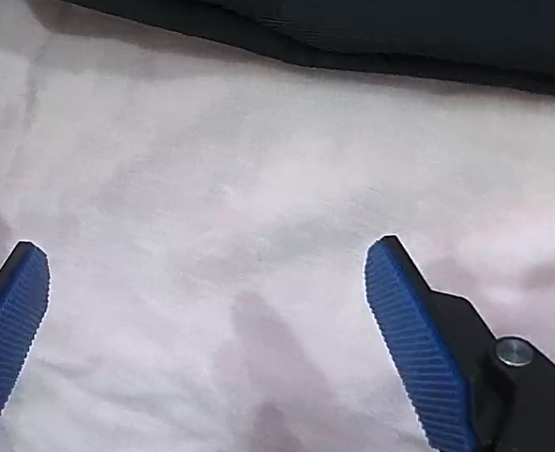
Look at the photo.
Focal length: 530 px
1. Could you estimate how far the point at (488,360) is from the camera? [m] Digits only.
0.087
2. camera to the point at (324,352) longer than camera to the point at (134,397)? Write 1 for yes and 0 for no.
0
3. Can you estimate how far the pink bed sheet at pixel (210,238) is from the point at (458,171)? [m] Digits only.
0.096
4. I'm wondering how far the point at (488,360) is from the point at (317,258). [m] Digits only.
0.107
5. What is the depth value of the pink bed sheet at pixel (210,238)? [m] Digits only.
0.205
